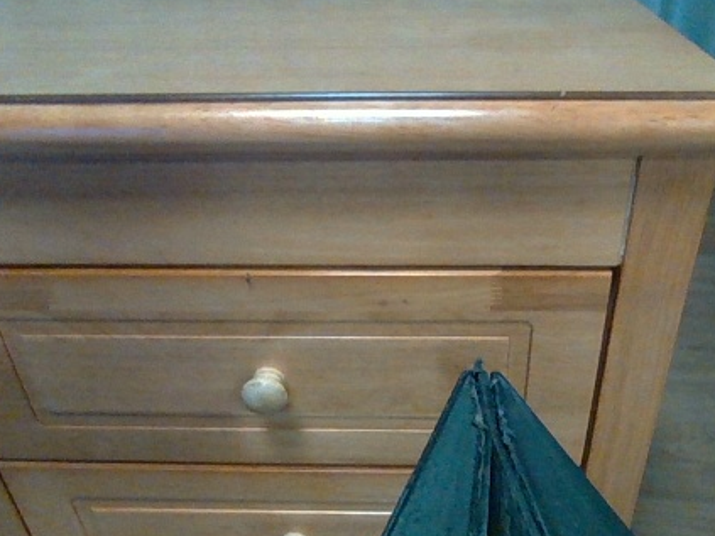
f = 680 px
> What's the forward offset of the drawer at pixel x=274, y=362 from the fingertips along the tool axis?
About 8.3 inches.
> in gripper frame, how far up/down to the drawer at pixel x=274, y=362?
Down 7.0 inches.
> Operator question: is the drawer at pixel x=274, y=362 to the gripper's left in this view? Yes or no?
Yes.
